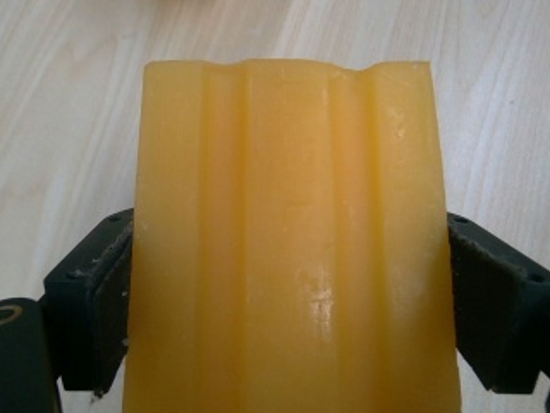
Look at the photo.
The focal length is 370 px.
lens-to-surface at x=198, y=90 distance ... 8.2 cm
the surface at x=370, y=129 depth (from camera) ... 8.2 cm
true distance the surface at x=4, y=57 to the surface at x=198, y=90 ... 16.2 cm
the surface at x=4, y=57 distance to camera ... 17.9 cm
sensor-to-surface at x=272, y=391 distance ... 7.2 cm
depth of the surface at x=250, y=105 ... 8.1 cm
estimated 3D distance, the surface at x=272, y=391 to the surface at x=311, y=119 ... 5.6 cm
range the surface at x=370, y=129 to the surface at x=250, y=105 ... 2.7 cm
